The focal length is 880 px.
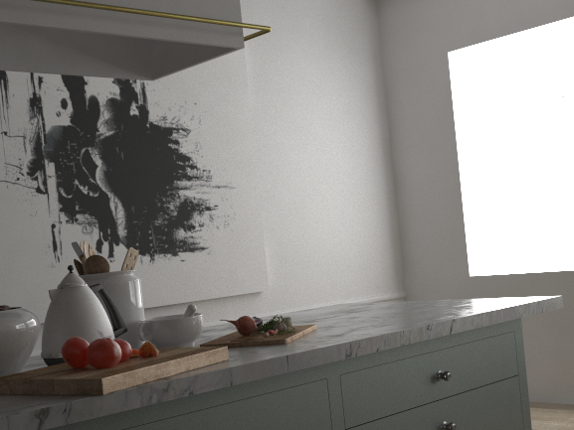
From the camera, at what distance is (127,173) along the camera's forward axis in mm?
3922

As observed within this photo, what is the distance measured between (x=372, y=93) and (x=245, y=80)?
1.06m

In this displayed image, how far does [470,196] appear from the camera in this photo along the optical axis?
508 cm

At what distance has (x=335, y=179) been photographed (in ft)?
16.3

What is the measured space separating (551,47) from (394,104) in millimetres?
911

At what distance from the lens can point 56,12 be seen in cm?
195

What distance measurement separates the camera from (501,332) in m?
2.59

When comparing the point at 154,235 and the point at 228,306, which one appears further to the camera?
the point at 228,306

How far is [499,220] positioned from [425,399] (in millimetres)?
3183

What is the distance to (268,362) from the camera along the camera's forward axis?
5.89 feet

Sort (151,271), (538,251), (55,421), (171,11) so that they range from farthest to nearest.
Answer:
1. (538,251)
2. (151,271)
3. (171,11)
4. (55,421)

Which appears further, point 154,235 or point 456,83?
point 456,83

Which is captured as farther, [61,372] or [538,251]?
[538,251]

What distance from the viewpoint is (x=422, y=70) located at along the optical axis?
5.18m

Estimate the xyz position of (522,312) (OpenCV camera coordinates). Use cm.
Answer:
(66, 27, 251)

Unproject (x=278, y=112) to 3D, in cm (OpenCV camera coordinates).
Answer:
(-5, -54, 470)

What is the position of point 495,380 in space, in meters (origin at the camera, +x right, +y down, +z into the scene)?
(0.60, 0.48, 2.55)

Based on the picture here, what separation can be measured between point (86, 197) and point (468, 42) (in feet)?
7.76

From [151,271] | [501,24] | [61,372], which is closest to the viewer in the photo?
[61,372]

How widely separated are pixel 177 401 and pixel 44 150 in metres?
2.15

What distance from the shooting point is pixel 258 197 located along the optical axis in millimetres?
4477

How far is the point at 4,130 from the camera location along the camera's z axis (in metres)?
3.51

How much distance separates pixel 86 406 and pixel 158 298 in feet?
8.20
